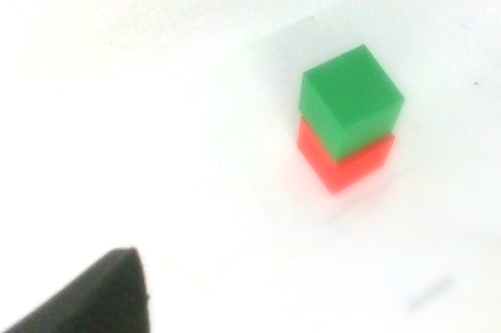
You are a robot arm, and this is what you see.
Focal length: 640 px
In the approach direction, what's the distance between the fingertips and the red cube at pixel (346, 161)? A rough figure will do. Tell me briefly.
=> Around 309 millimeters to go.
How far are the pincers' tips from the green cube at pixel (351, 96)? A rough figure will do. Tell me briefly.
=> My estimate: 296 millimeters.
